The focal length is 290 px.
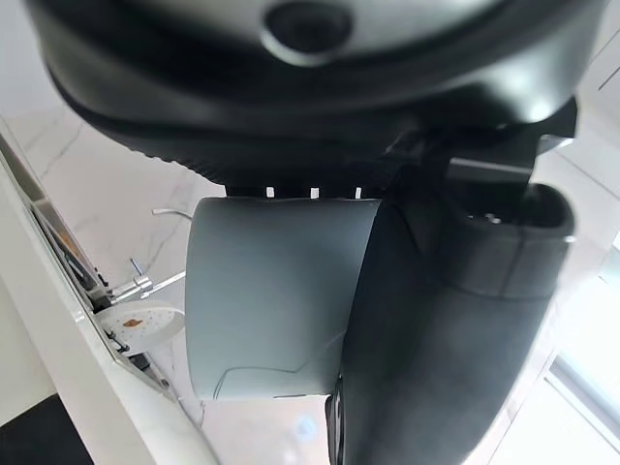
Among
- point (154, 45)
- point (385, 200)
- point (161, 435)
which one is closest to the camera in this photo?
point (154, 45)

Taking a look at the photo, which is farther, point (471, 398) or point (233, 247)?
point (233, 247)

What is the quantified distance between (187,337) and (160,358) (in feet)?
2.70

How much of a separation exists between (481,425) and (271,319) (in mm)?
55

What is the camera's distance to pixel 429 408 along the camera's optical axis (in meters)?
0.07

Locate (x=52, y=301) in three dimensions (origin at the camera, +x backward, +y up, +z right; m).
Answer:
(-0.306, -0.058, -0.281)

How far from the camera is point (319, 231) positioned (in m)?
0.09

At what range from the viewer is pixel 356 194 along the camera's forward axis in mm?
93

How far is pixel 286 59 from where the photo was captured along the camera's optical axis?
4.9 centimetres

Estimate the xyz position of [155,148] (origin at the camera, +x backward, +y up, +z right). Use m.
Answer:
(-0.066, 0.022, -0.038)

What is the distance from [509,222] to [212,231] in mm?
73

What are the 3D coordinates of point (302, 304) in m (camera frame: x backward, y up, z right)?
(-0.088, -0.018, -0.006)

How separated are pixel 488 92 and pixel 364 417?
0.08 m

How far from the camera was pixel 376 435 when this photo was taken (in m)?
0.07

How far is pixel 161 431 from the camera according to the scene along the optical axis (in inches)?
11.87

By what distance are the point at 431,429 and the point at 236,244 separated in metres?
0.07

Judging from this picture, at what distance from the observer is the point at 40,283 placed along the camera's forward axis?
312 mm

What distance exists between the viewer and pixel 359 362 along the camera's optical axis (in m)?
0.08

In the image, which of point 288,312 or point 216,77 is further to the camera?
point 288,312

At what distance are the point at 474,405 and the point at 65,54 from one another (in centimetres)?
9.6

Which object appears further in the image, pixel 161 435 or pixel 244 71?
pixel 161 435

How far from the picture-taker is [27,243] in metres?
0.33

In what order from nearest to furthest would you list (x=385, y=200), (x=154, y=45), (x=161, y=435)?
(x=154, y=45)
(x=385, y=200)
(x=161, y=435)
